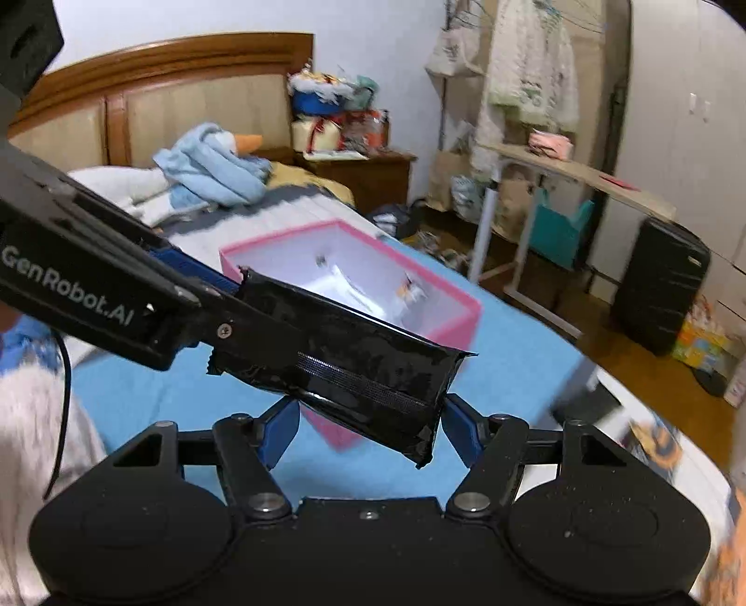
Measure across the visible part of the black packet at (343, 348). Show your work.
Physical span ~ 4.7 cm
Endpoints: (319, 413), (358, 312)
Span in the image = sqrt((358 - 319)**2 + (413 - 312)**2) = 108 px
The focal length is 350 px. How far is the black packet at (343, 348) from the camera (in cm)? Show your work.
Depth = focal length * physical span / span in the image = 350 * 4.7 / 108 = 15.2 cm
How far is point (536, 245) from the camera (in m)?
1.34
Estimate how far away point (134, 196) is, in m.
0.81
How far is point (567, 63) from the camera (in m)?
1.04
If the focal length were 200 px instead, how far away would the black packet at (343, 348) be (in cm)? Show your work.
Depth = focal length * physical span / span in the image = 200 * 4.7 / 108 = 8.7 cm
